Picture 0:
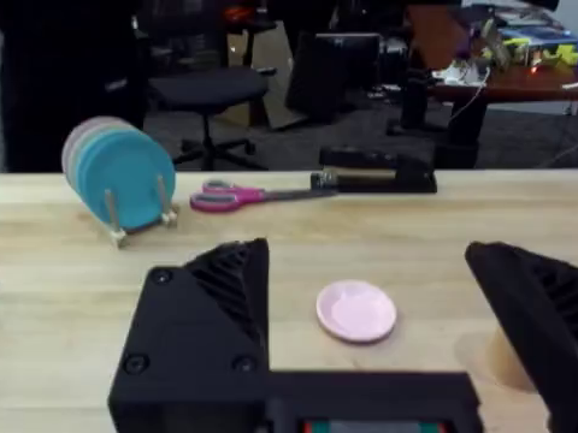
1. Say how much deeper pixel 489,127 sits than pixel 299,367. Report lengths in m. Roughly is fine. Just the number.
2.7
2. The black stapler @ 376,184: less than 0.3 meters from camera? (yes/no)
No
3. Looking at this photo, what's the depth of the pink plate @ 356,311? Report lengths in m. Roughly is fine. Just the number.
0.4
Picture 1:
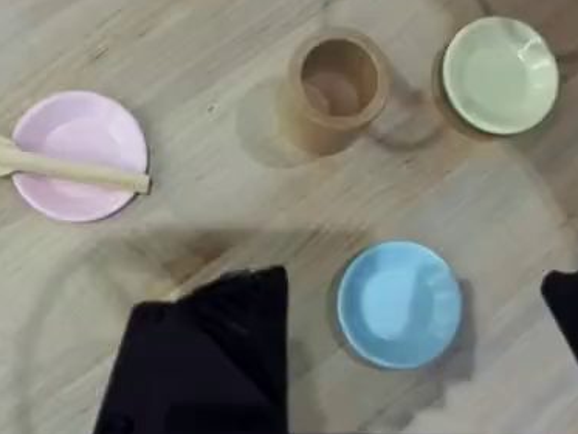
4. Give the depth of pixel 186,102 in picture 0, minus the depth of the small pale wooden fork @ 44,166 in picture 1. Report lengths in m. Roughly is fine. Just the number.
1.6
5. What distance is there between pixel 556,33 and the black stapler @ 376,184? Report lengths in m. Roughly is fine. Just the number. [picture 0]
1.7
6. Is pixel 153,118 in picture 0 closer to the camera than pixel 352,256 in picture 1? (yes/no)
No
